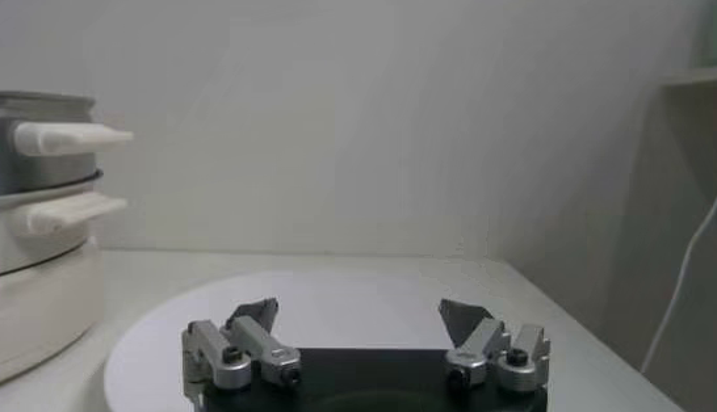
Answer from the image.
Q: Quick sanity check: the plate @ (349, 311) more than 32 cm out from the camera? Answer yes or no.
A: yes
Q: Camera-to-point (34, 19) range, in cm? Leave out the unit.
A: 58.2
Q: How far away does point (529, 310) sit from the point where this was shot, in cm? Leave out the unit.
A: 49.5
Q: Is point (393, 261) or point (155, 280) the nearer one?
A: point (155, 280)
